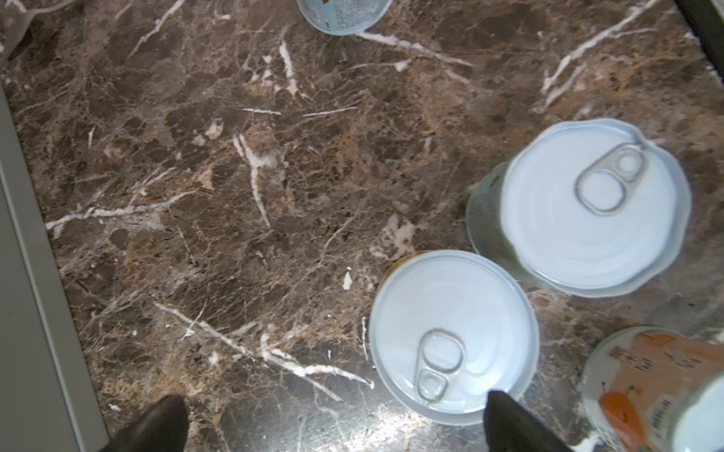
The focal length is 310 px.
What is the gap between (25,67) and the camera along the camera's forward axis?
0.799 ft

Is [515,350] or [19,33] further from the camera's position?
[19,33]

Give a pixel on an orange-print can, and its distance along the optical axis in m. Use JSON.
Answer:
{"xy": [673, 404], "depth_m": 0.144}

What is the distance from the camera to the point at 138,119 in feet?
0.762

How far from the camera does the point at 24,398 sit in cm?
17.8

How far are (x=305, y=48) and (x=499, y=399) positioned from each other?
0.232 metres

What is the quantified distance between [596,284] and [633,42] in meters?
0.162

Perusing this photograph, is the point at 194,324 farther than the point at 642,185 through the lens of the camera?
Yes

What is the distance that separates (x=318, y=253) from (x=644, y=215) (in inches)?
6.68

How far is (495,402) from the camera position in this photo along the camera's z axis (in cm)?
9.2

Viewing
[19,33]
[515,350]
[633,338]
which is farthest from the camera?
[19,33]

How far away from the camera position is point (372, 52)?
8.77 inches

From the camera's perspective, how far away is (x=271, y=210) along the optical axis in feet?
0.720

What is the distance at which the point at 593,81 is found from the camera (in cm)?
21.1

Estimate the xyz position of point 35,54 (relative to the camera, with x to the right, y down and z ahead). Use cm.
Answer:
(-28.4, -13.9, 24.4)

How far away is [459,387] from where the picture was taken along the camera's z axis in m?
0.145

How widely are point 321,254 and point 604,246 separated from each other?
153 millimetres

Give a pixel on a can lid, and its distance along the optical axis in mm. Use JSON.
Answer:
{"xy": [451, 336], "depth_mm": 146}

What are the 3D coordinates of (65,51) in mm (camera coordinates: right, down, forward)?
(-253, -139, 242)
